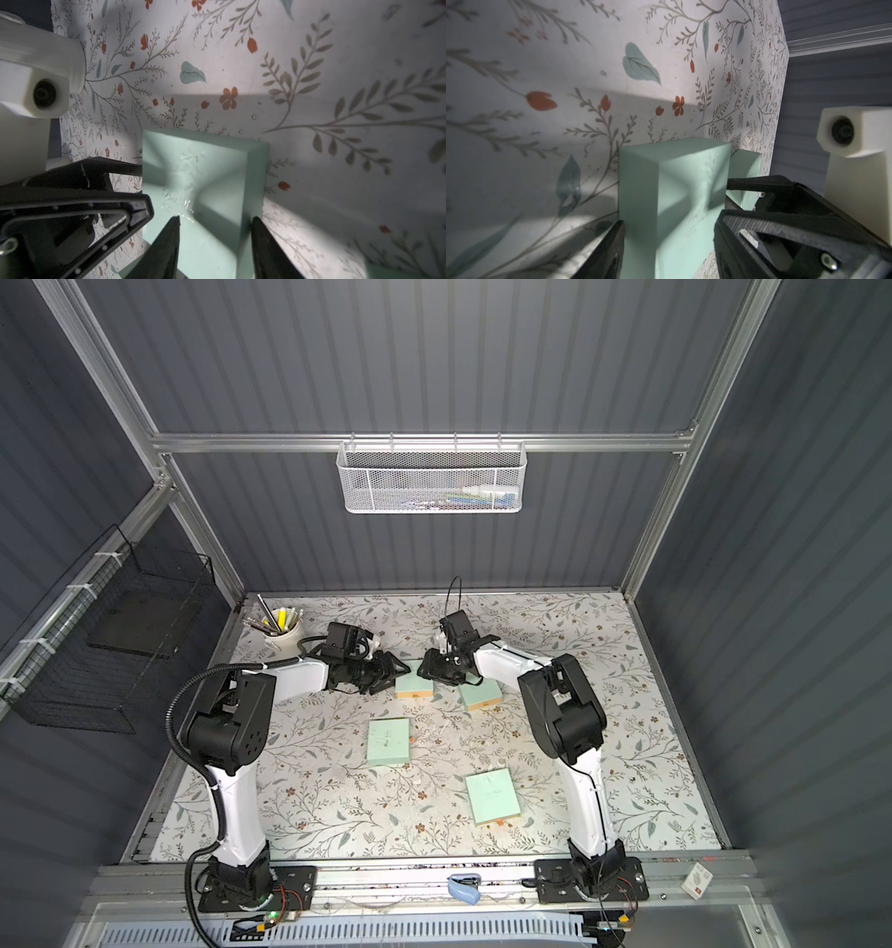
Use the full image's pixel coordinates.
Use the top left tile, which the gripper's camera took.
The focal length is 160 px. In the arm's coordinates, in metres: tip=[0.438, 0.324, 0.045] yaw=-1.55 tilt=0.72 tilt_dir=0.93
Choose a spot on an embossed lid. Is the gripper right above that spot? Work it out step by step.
Embossed lid: pixel (192, 173)
Spot straight below the gripper: (217, 226)
Offset right in the image ≈ -0.015 m
Offset up in the image ≈ 0.028 m
Image right, in the arm's axes = (cos(yaw), sin(yaw)) = (cos(-1.55), sin(-1.55)) = (0.021, -1.000)
Image up, in the arm's axes = (-sin(yaw), cos(yaw)) = (1.000, 0.021)
Move = offset right · image right + offset up · image up = -0.015 · (0.021, -1.000) + 0.028 · (1.000, 0.021) = (0.028, 0.016) m
Goal = tip + move = (0.438, 0.324) + (0.028, 0.016) = (0.466, 0.340) m
Length of the move = √(0.028² + 0.016²) = 0.032 m
Lined up (within 0.02 m)? 0.032 ≥ 0.02, so no
